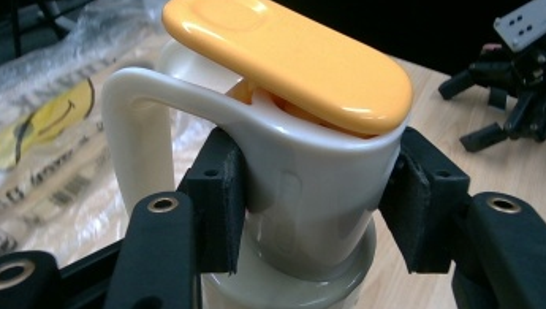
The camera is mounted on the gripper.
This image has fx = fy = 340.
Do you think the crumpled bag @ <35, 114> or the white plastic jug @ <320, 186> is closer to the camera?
The white plastic jug

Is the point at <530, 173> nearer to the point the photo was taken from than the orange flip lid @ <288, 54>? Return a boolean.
False

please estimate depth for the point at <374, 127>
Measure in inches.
2.9 in

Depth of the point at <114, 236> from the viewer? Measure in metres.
0.291 m

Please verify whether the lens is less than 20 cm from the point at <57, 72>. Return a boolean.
False

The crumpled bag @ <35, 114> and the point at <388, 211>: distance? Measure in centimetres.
32.2 cm

